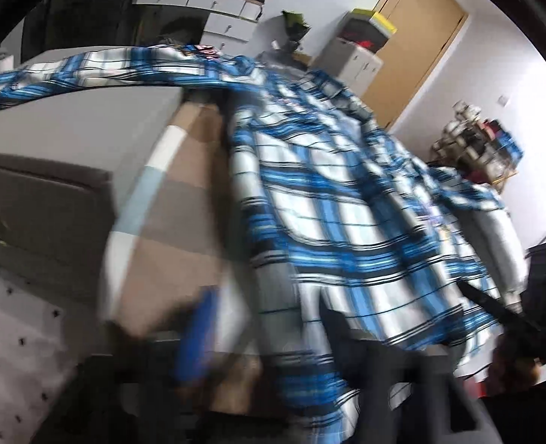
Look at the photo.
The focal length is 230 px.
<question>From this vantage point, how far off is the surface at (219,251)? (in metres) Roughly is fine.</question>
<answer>0.15 m</answer>
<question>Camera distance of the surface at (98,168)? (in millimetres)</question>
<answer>95 mm</answer>
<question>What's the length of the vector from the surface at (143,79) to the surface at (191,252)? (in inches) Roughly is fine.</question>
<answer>7 in</answer>
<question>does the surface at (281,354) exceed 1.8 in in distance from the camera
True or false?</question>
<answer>true</answer>
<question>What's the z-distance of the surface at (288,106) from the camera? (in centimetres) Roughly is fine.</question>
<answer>38 cm</answer>
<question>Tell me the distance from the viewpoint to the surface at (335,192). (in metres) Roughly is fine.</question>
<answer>0.24 m</answer>
